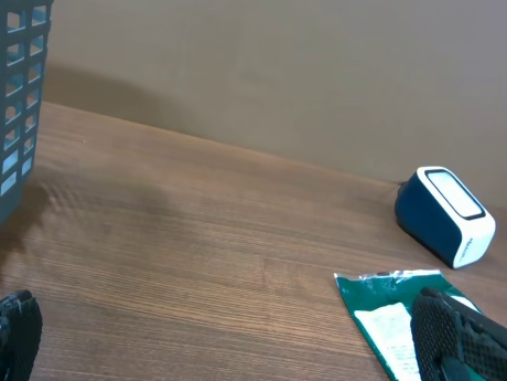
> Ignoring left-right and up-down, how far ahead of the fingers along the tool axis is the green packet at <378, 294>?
21.0 centimetres or so.
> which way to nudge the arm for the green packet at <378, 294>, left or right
Easy: right.
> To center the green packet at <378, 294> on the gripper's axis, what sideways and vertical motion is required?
You'd move 15.8 centimetres right and 19.3 centimetres down.
